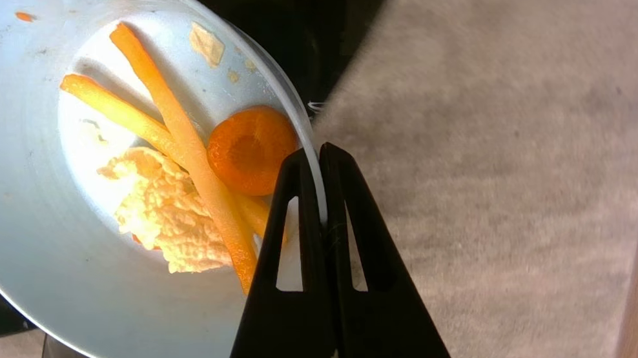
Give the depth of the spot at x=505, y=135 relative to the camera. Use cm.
Looks like 71.7 cm.
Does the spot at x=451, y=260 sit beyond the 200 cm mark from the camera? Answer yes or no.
No
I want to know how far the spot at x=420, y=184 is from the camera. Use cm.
Estimated at 73.2 cm.
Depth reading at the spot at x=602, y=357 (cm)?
Estimated at 89.4 cm.
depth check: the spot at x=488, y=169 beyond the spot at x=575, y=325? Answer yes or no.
No
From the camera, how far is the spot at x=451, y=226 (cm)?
Estimated at 75.9 cm.
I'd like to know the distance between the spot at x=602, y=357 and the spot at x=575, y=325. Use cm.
I'd say 10.3 cm.
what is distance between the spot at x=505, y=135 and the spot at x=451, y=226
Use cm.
About 18.0 cm apart.
